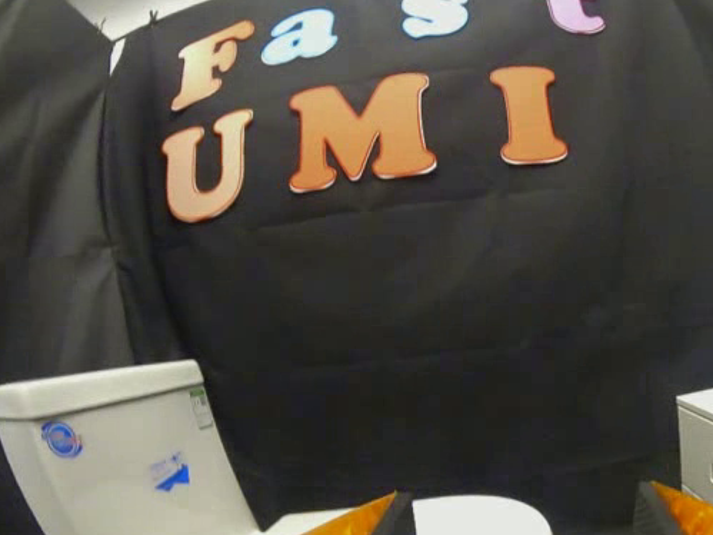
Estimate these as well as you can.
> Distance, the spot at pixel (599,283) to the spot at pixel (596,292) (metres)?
0.03 metres
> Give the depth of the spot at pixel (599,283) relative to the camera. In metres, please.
1.12 metres
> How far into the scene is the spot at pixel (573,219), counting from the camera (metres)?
1.15 metres
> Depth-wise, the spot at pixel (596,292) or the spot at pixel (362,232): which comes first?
The spot at pixel (596,292)
